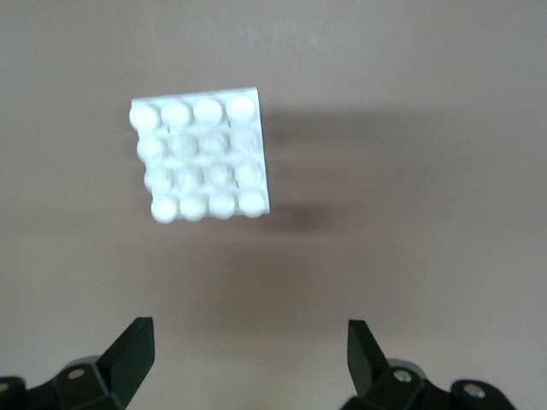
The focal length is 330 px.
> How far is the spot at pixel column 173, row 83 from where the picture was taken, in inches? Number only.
13.0
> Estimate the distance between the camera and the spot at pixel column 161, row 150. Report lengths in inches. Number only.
13.1
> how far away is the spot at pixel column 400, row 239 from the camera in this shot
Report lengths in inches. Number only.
14.8
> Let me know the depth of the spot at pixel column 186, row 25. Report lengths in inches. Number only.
12.2
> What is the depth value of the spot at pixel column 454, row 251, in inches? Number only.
14.8
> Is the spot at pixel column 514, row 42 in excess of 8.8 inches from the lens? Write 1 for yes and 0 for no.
1
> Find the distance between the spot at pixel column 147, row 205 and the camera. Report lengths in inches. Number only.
14.9
